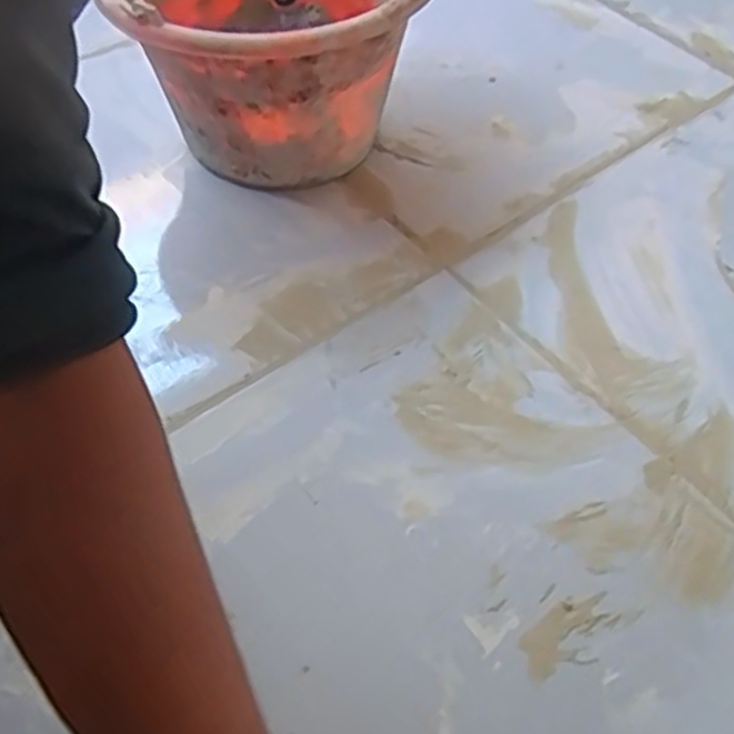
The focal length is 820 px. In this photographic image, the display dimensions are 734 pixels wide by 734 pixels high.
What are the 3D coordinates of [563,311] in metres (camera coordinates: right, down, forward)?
(0.142, -0.040, 0.579)

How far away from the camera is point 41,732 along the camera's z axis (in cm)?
41.9

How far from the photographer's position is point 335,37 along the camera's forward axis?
0.502m

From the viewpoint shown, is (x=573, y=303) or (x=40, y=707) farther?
(x=573, y=303)

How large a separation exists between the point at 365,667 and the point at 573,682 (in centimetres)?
10.9

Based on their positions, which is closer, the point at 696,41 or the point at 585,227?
the point at 585,227

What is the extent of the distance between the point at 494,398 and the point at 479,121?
291 millimetres

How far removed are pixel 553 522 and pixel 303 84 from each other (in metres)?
0.327

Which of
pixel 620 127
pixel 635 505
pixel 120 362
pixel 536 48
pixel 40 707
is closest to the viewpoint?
pixel 120 362

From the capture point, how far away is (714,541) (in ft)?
1.572

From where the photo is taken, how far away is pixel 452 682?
1.418 ft

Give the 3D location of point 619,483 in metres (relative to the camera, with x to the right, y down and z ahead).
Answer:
(0.155, 0.071, 0.498)

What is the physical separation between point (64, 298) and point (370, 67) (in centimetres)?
35.4

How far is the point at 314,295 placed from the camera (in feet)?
1.916

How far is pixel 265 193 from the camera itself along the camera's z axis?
639 millimetres

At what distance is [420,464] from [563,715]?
0.515ft

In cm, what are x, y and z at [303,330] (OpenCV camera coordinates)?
(-4.3, -2.6, 56.8)

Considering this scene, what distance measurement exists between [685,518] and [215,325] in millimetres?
326

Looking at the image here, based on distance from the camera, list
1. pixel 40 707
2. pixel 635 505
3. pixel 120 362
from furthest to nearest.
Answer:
pixel 635 505
pixel 40 707
pixel 120 362

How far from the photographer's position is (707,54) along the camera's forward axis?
0.783 m

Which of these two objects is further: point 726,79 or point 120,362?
point 726,79

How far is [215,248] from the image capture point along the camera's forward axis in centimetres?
60.4

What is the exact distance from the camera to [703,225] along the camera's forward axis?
632mm
